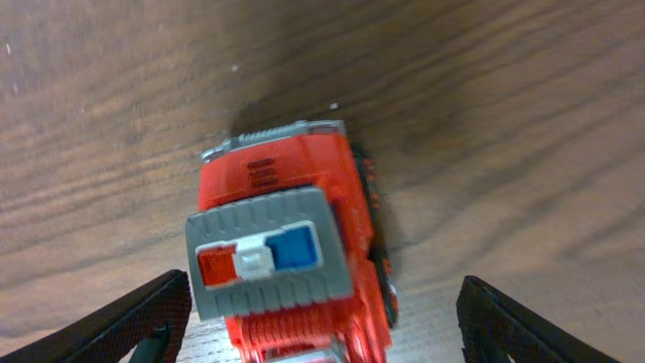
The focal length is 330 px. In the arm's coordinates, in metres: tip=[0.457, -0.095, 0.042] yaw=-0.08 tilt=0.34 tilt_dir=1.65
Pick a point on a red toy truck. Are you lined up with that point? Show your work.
Red toy truck: pixel (289, 265)
Where the gripper would land: (318, 300)
Error right in the image ≈ -0.008 m
Error up in the image ≈ 0.010 m
Image right, in the arm's axes = (cos(yaw), sin(yaw)) = (cos(-0.08), sin(-0.08)) = (0.997, -0.080)
Image up, in the arm's axes = (-sin(yaw), cos(yaw)) = (0.080, 0.997)
Move = error right · image right + error up · image up = -0.008 · (0.997, -0.080) + 0.010 · (0.080, 0.997) = (-0.007, 0.011) m
New position = tip + move = (0.457, -0.095) + (-0.007, 0.011) = (0.450, -0.084) m
Length of the move = √((-0.007)² + 0.011²) = 0.013 m
Lined up (within 0.02 m)? 0.013 < 0.02, so yes
